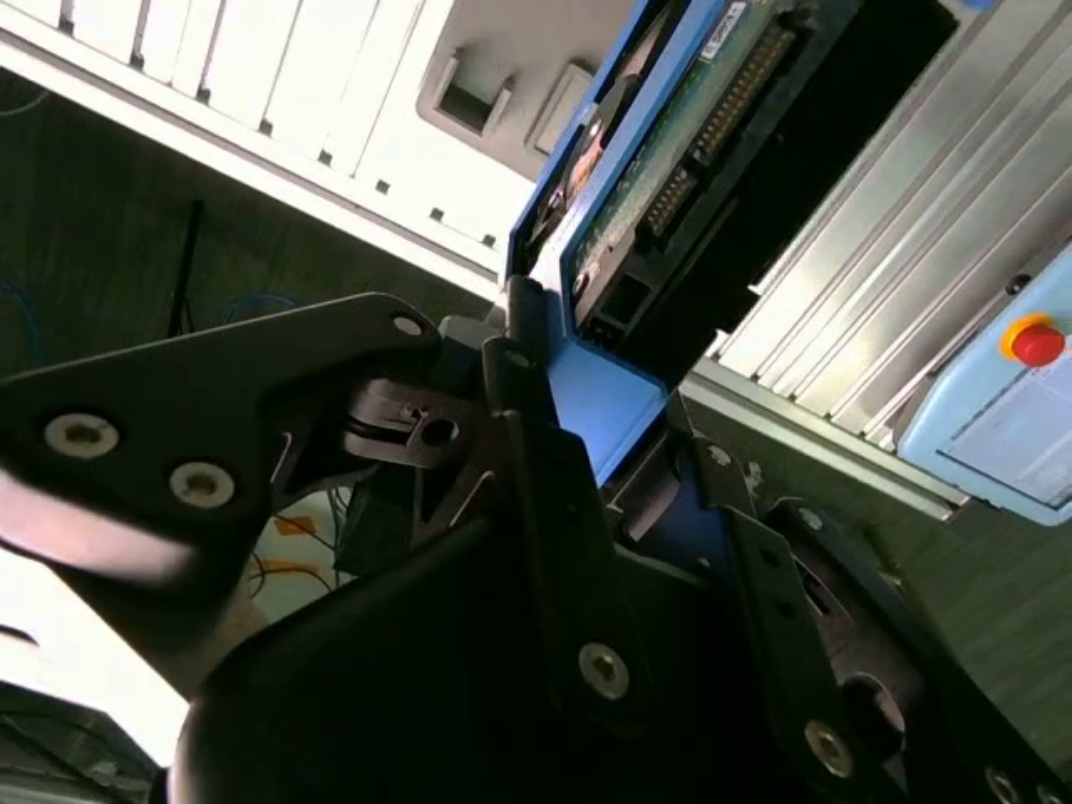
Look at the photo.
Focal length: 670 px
The disk near (704, 99) or the red button near (1035, 345): which one is nearer the camera? Tell me briefly. -> The disk, by the look of it.
Can you estimate how wide the red button near (1035, 345) actually is in centimetres? Tell me briefly. -> About 3 cm across.
